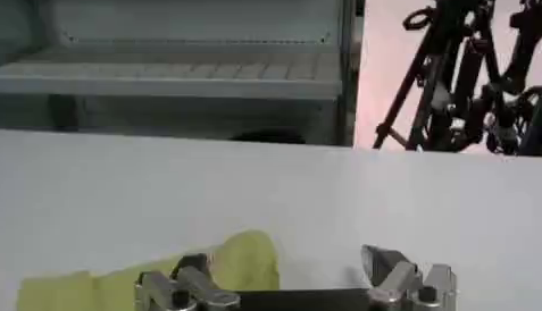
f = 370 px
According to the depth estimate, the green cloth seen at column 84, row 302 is 19.9 cm from the camera.
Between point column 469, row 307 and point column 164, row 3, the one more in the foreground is point column 469, row 307.
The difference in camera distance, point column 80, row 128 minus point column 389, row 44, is 23.0 cm.
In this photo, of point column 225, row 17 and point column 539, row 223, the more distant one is point column 225, row 17.
